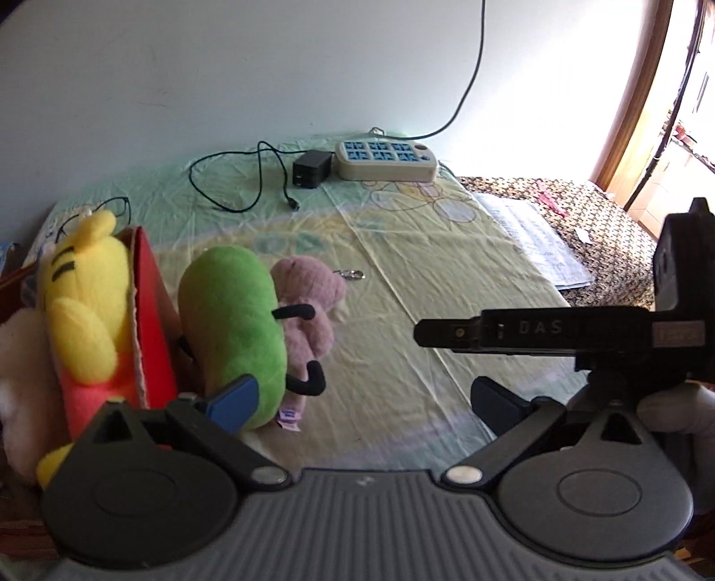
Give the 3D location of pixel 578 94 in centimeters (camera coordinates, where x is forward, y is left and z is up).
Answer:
(71.7, -63.6, 61.6)

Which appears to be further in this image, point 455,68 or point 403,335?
point 455,68

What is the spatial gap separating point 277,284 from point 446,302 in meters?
0.180

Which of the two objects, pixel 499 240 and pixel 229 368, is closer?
pixel 229 368

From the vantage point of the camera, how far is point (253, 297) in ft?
0.675

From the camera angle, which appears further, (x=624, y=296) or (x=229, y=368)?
(x=624, y=296)

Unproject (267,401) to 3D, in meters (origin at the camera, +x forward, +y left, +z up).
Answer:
(0.189, 0.061, -0.063)

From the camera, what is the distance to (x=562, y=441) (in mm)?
81

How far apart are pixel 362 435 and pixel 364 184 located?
37.7 cm

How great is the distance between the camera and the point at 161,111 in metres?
0.436

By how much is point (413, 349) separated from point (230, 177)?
40.0 centimetres

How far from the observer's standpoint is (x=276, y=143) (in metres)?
0.577

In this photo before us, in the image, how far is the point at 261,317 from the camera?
20.2 centimetres

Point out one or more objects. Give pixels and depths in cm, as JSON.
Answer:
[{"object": "black charger", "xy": [312, 170], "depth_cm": 45.5}, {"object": "hard cream power strip", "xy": [386, 161], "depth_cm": 49.2}]

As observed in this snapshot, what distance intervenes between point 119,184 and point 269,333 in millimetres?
522

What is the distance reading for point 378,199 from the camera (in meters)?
0.472

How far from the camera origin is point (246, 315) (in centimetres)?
19.7

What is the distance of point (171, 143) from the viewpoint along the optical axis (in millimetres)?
488
